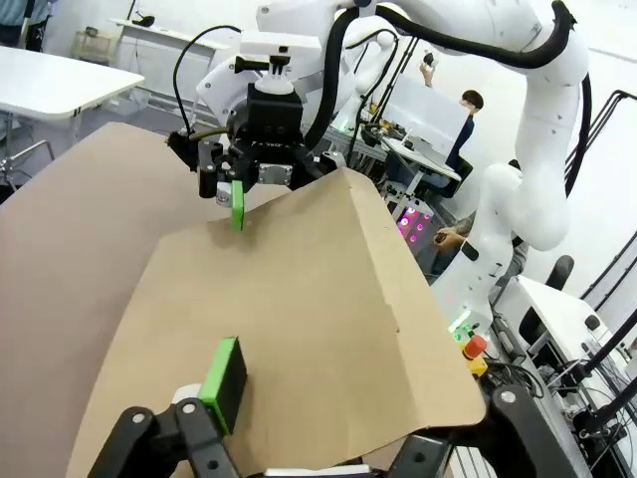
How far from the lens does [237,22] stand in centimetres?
293.6

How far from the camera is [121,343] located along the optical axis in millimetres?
212

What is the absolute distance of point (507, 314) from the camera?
2207mm

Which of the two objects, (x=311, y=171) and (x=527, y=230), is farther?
(x=527, y=230)

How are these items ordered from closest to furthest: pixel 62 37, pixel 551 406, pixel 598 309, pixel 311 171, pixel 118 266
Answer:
pixel 311 171
pixel 118 266
pixel 551 406
pixel 598 309
pixel 62 37

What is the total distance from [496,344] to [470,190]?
103.62 inches

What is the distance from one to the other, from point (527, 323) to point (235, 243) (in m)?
1.482

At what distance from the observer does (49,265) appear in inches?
12.54

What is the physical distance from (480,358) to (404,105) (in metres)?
1.930

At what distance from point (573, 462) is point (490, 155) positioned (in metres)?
2.943

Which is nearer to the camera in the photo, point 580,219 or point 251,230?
point 251,230

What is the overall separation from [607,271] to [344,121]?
196.1cm

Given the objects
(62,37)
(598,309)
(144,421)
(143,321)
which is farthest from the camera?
(62,37)

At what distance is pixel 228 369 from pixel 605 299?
2513 millimetres

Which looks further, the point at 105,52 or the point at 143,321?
the point at 105,52

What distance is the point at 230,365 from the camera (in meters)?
0.137

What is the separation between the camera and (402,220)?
2.547 m

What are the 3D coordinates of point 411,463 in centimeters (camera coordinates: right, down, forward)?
(2.4, 5.6, 7.8)

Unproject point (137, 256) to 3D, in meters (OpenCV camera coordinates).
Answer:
(-0.220, 0.014, 0.400)

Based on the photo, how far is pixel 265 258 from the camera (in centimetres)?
22.7

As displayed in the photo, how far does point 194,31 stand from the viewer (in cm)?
290.3

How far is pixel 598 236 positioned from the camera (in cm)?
194.1

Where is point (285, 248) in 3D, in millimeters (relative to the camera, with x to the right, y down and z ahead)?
(-21, 2, 226)
